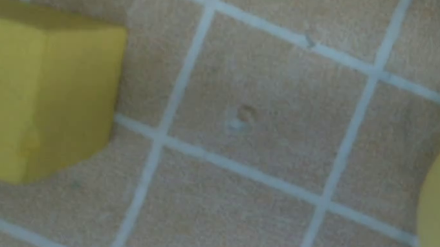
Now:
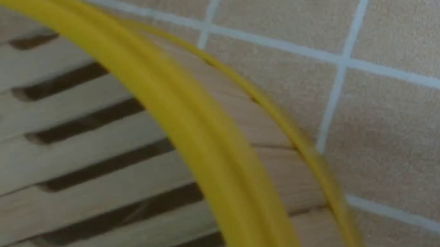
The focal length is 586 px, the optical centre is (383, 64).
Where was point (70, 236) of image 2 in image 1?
out of view
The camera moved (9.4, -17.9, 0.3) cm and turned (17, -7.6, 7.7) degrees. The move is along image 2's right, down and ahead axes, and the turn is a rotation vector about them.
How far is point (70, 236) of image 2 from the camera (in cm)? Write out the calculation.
Same point in image 1: out of view, so can't triangulate
Estimated depth ≈ 15.8 cm
